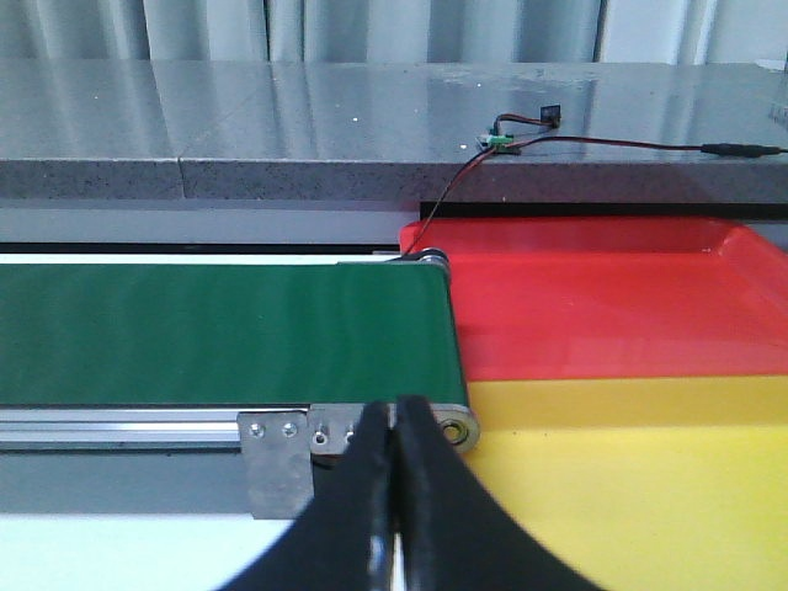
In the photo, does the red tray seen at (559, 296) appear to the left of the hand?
No
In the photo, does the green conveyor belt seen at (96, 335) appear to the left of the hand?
Yes
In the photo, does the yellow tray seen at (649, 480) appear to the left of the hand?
No
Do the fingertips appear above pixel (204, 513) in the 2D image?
Yes
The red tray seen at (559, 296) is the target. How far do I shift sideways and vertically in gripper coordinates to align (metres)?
Right by 0.138 m, then down by 0.121 m
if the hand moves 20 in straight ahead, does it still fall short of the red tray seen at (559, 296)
No
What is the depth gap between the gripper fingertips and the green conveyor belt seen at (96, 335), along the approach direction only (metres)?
Approx. 0.209 m
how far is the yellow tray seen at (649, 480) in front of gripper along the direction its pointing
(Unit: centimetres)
Approx. 17.7 cm
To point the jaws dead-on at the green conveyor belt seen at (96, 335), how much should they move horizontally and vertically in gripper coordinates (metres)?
Left by 0.168 m, then down by 0.077 m
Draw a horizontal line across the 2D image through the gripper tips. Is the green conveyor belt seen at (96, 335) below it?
No
